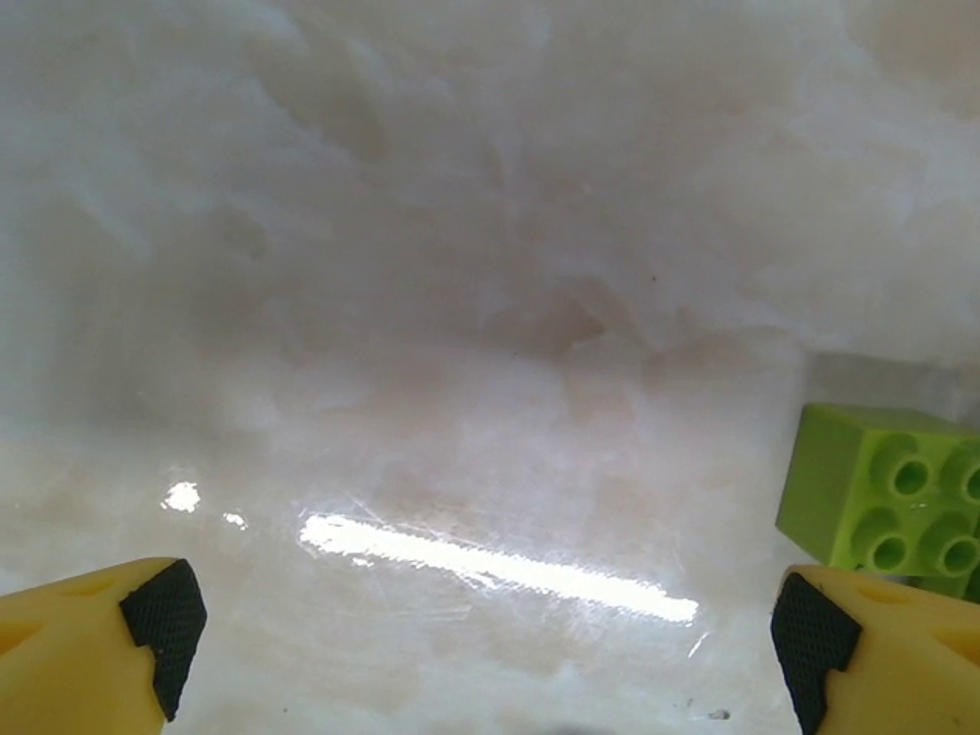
How far away is the square green lego located at (888, 498) from the hand's fingertips? [centimetres] Spell it out.

Nine centimetres.

